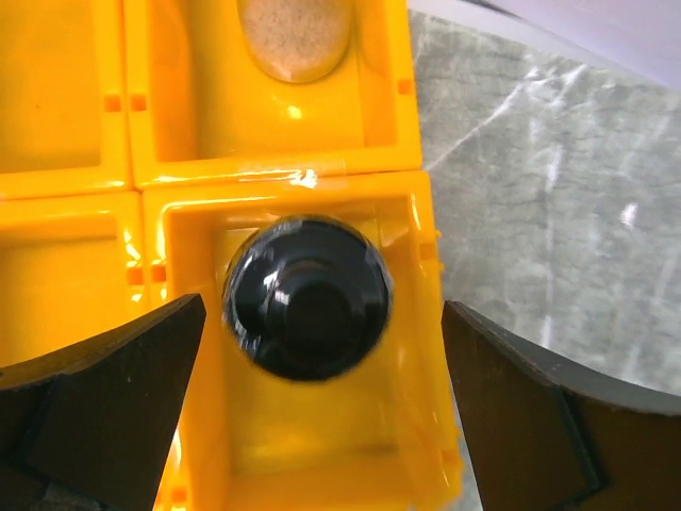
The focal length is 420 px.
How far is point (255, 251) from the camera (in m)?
0.131
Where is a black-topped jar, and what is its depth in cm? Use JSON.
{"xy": [309, 295], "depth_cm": 11.9}
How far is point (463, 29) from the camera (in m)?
0.263
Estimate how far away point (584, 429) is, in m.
0.062
